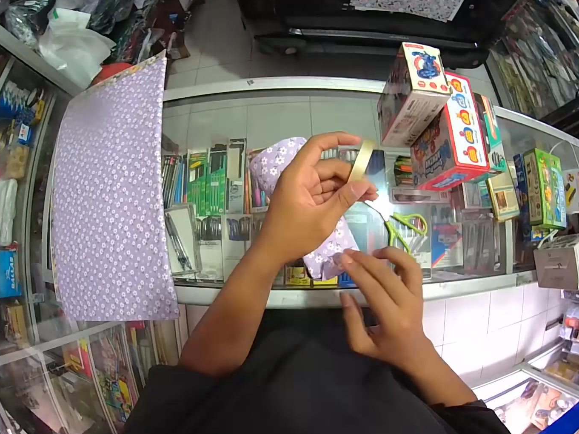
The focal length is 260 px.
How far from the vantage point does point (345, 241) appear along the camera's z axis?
301mm

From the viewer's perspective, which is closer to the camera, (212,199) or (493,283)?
(493,283)

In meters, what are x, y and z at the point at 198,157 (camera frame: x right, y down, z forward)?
(-0.224, -0.146, 0.603)

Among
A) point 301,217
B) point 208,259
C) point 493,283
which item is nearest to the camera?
point 301,217

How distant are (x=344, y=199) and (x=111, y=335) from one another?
104.0 cm

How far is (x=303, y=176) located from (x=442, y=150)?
0.18 meters

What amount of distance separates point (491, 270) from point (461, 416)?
0.49 m

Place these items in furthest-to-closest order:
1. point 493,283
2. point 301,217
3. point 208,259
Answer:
point 208,259, point 493,283, point 301,217

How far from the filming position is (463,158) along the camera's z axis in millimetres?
248

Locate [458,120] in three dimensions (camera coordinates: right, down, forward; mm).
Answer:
(203, -121, 254)

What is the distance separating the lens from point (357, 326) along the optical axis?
0.25 m

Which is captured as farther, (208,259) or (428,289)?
(208,259)

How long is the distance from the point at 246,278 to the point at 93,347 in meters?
1.05

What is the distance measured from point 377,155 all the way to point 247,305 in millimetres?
457

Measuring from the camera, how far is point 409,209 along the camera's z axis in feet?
1.86

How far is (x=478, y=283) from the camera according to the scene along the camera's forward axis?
1.137 feet

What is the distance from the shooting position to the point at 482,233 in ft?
1.75

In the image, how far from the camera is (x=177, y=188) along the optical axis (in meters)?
0.61

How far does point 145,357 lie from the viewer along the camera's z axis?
115.1 centimetres

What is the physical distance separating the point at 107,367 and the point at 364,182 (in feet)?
3.87

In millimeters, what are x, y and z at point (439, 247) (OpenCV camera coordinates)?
(350, 70, 538)

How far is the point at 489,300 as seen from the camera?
1.31m
